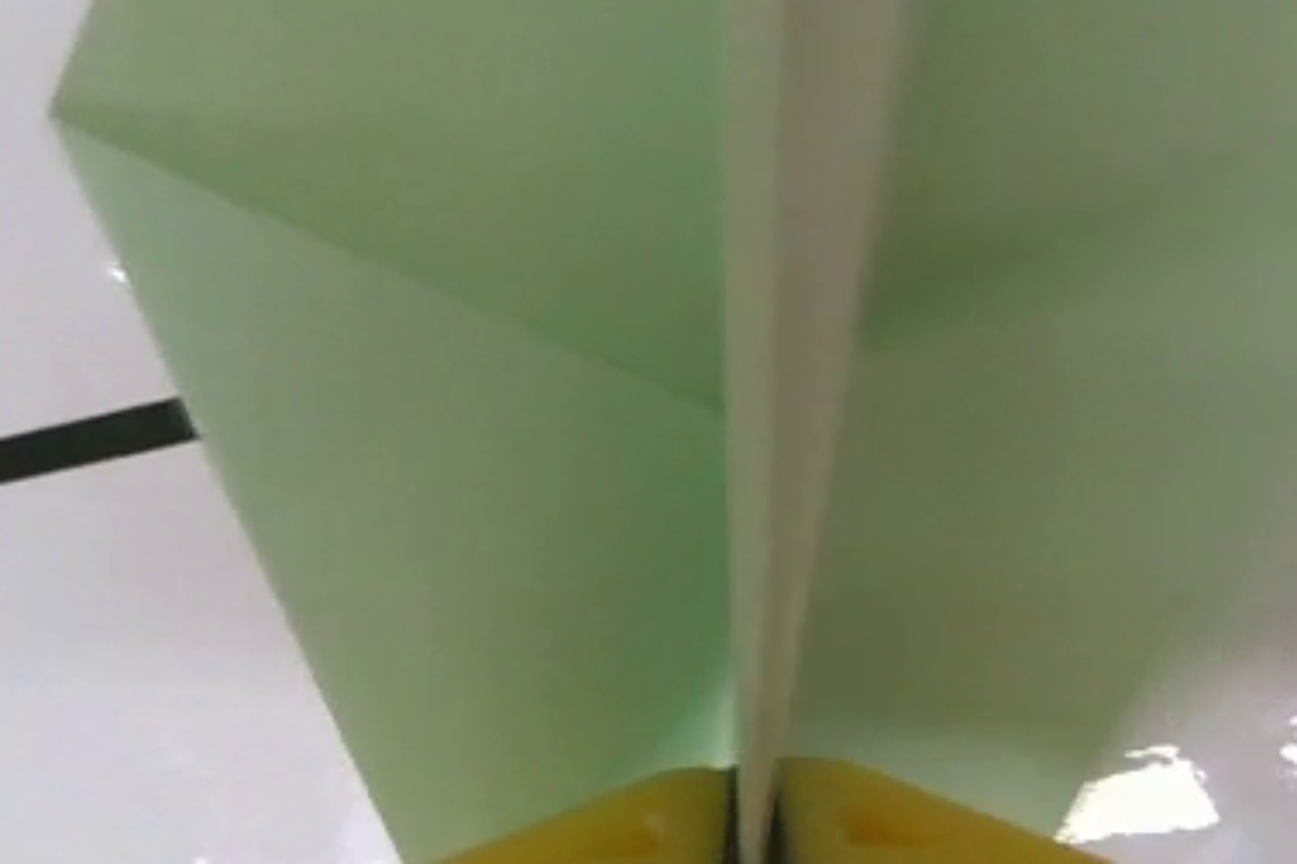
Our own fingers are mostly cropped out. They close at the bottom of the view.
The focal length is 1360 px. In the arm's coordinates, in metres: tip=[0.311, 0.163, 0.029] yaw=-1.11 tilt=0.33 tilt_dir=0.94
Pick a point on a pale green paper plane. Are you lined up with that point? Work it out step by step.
Pale green paper plane: at (483, 177)
Where the gripper would land: (787, 715)
Offset right in the picture: about -0.023 m
Offset up in the picture: about 0.044 m
Picture right, in the arm's axes = (cos(yaw), sin(yaw)) = (cos(-1.11), sin(-1.11)) = (0.445, -0.896)
Picture up, in the arm's axes = (-sin(yaw), cos(yaw)) = (0.896, 0.445)
Move = offset right * picture right + offset up * picture up = -0.023 * (0.445, -0.896) + 0.044 * (0.896, 0.445) = (0.029, 0.040) m
New position = tip + move = (0.311, 0.163) + (0.029, 0.040) = (0.340, 0.203) m
Distance to move = sqrt(0.029^2 + 0.040^2) = 0.049 m
Lined up (within 0.02 m)? 0.049 >= 0.02, so no
